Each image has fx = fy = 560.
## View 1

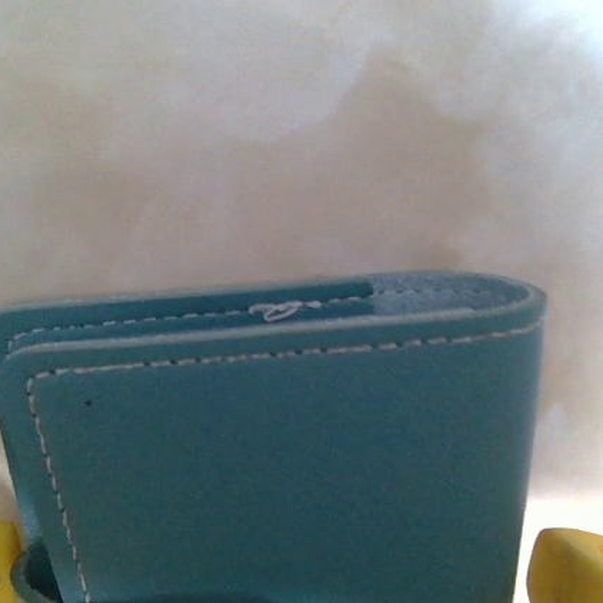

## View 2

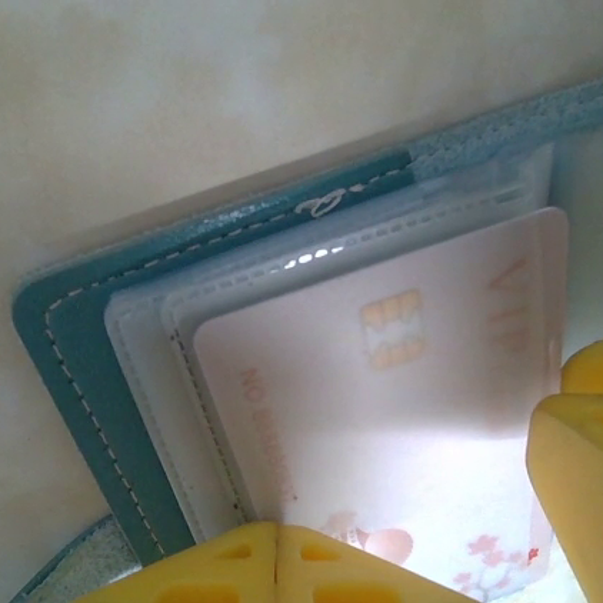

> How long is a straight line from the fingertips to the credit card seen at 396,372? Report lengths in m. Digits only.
0.036
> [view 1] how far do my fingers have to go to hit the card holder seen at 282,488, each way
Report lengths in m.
0.001 right; 0.023 up; 0.011 back
